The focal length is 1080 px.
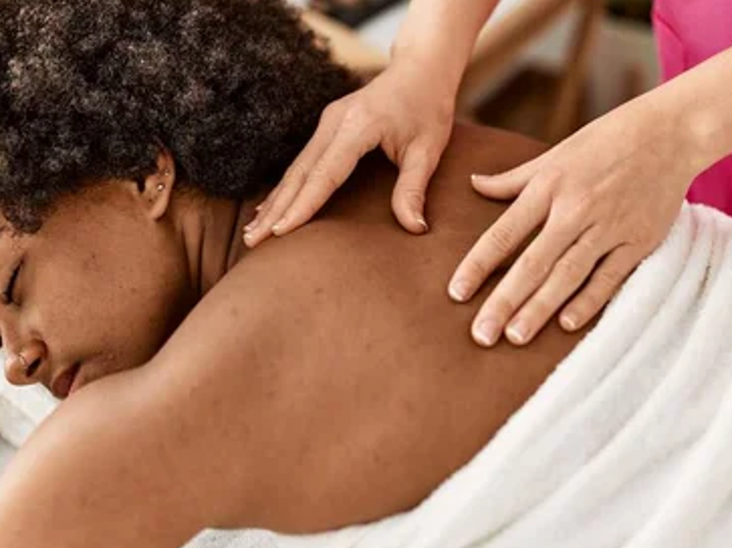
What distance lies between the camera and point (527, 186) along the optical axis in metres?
0.92

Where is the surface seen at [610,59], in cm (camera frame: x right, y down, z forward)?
(70, -62, 305)

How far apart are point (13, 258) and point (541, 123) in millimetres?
2361

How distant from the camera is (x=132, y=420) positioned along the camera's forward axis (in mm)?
806

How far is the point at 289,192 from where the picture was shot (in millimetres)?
955

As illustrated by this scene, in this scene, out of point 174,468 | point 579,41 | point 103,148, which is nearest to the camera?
point 174,468

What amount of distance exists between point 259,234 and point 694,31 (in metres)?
0.59

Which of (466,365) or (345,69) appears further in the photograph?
(345,69)

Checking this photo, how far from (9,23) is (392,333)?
0.42m

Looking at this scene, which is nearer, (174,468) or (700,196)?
(174,468)

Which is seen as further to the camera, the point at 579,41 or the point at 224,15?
the point at 579,41

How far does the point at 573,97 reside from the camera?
9.31 feet

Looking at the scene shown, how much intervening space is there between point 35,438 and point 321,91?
1.44 feet

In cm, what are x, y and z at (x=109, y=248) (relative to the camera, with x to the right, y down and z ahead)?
(-22, -2, 95)

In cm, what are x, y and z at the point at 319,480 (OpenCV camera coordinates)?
(-4, 16, 84)

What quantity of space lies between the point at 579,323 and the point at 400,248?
163mm

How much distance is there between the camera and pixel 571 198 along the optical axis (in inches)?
35.3

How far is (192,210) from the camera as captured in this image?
101 cm

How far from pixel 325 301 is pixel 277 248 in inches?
3.2

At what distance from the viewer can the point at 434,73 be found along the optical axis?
3.59ft

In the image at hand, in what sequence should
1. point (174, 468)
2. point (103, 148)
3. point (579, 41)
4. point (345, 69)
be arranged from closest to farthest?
point (174, 468), point (103, 148), point (345, 69), point (579, 41)

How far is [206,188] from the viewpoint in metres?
1.00

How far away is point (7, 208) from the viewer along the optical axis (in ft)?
3.03
